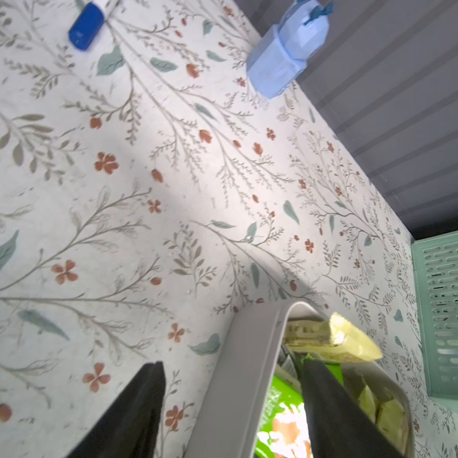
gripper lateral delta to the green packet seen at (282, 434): 37mm to the right
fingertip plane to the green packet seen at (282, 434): 37mm
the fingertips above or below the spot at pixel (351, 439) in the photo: above
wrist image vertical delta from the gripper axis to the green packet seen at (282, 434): 114mm down
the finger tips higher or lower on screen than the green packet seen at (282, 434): higher
